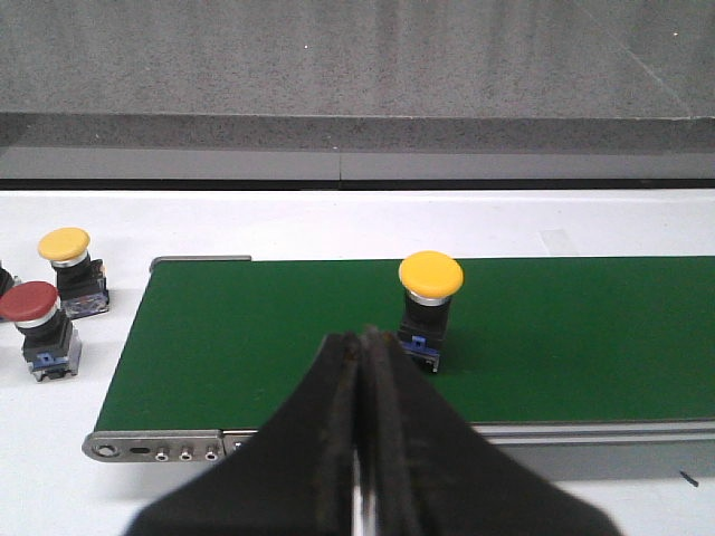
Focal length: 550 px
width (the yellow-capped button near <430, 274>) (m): 0.039
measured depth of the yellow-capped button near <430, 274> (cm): 33.3
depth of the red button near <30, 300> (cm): 39.1
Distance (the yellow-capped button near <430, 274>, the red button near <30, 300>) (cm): 28.3
